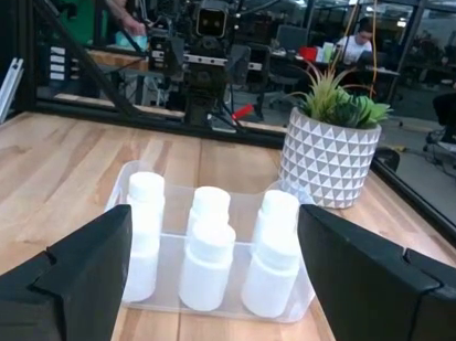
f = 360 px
<question>The potted plant, relative to the gripper: left side or right side?
A: right B: left</question>
<answer>A: right</answer>
<question>Along the approach axis only, how far from the fingertips to the potted plant?
A: 380 millimeters B: 179 millimeters C: 1727 millimeters D: 810 millimeters</question>
<answer>A: 380 millimeters</answer>
